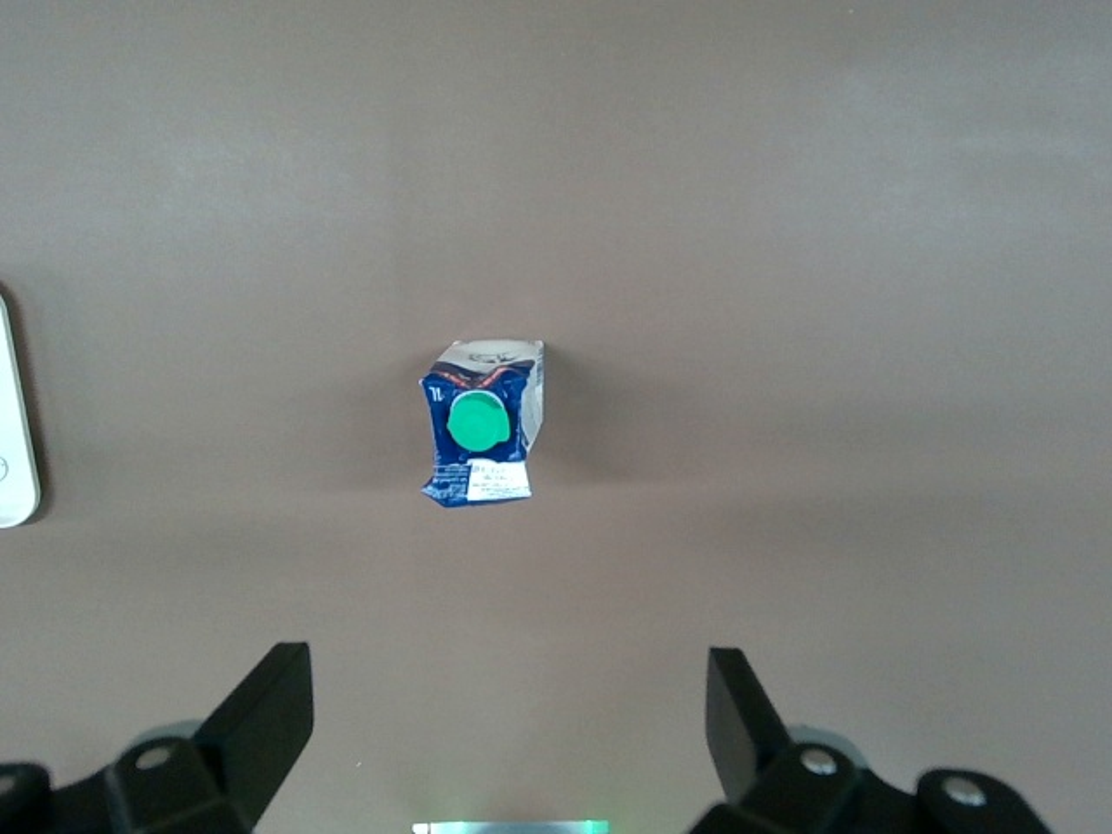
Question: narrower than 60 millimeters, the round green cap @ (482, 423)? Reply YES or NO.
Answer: YES.

